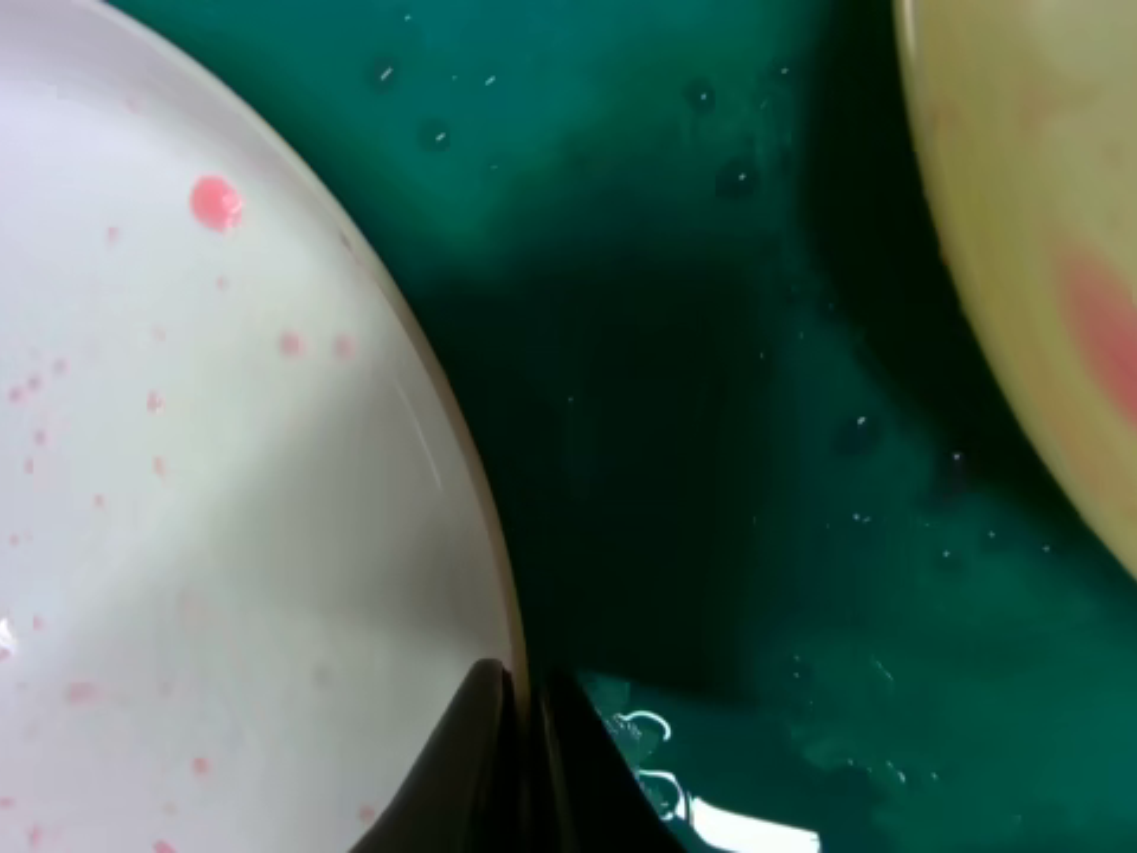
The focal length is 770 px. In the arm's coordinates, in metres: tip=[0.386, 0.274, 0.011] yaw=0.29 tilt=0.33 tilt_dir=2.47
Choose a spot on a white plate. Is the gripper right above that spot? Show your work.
White plate: at (171, 529)
Going straight down, the gripper lands at: (535, 659)
Offset right in the image ≈ -0.056 m
Offset up in the image ≈ 0.015 m
Image right, in the arm's axes = (cos(yaw), sin(yaw)) = (cos(0.29), sin(0.29)) = (0.958, 0.286)
Image up, in the arm's axes = (-sin(yaw), cos(yaw)) = (-0.286, 0.958)
Move = offset right × image right + offset up × image up = -0.056 × (0.958, 0.286) + 0.015 × (-0.286, 0.958) = (-0.058, -0.002) m
Goal = tip + move = (0.386, 0.274) + (-0.058, -0.002) = (0.328, 0.272) m
Length of the move = √((-0.058)² + (-0.002)²) = 0.058 m
Lined up (within 0.02 m)? 0.058 ≥ 0.02, so no
